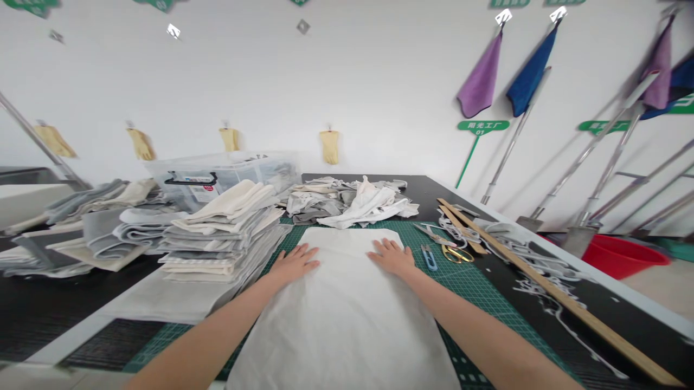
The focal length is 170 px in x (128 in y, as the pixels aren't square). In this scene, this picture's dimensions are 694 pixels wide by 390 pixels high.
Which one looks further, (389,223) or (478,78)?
(478,78)

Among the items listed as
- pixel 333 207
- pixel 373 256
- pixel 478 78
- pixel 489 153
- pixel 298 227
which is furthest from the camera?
pixel 489 153

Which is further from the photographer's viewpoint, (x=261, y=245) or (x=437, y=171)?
(x=437, y=171)

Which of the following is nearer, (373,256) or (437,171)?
(373,256)

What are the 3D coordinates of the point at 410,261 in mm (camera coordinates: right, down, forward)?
(162, 217, 401)

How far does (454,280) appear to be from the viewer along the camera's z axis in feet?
1.221

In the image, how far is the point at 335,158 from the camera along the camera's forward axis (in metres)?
1.231

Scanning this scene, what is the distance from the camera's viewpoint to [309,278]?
36.6cm

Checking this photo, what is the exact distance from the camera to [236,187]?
465 mm

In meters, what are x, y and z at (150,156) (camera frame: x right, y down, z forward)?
(-1.828, -0.462, 1.569)

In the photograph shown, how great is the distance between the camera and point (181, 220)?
346 mm

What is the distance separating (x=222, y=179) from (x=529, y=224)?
6.732 ft

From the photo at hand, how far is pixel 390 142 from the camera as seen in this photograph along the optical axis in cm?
114.0

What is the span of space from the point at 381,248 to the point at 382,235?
0.074 metres

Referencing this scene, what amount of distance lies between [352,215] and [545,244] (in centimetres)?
58.7

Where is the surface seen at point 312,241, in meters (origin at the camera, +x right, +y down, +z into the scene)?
(-0.094, 0.189, 0.500)

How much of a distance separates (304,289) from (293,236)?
212mm

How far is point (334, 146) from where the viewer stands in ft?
3.908

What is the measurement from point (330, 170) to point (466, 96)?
3.461ft

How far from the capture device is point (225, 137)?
4.076ft

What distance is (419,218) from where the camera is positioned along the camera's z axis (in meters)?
0.661

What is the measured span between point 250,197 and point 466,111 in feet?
4.534

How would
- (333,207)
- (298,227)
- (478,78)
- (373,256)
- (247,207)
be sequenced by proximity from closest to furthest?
(247,207), (373,256), (298,227), (333,207), (478,78)
